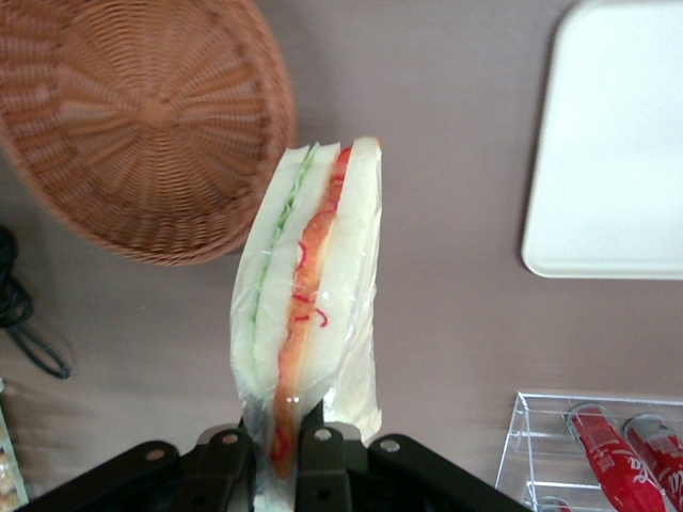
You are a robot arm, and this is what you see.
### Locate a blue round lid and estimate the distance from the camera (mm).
Can't see any blue round lid

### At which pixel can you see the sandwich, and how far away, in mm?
(310, 289), 145 millimetres

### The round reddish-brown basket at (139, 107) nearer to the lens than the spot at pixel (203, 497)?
No

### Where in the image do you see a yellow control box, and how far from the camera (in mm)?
Not in view

